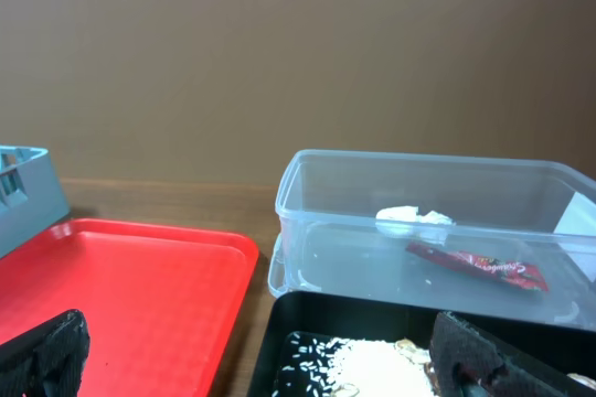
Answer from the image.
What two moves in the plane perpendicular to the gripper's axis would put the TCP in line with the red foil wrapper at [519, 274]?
Right: 0.23 m; down: 0.12 m
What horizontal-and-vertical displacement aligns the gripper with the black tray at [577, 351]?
Right: 0.25 m; down: 0.15 m
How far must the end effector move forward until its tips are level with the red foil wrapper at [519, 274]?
0.18 m
